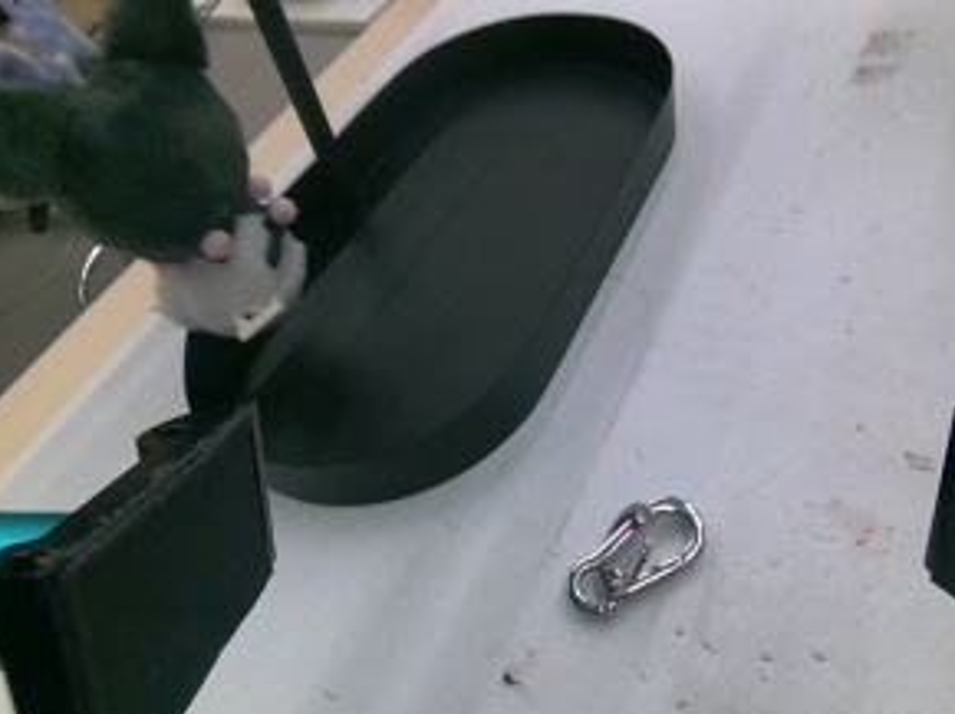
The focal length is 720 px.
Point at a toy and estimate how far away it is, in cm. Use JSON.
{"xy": [87, 126], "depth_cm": 20.2}
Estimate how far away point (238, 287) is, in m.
0.247
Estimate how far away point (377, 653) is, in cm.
22.4
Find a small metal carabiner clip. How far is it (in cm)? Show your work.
Pixel: (620, 584)
Opposite edges: (582, 611), (689, 504)
Apparent size = √((689 − 582)² + (611 − 504)²) = 151 px
Real size ≈ 4.9 cm
Distance from the camera = focal length × real size ÷ apparent size = 720 × 4.9 ÷ 151 = 23.4 cm
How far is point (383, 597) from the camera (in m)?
0.236
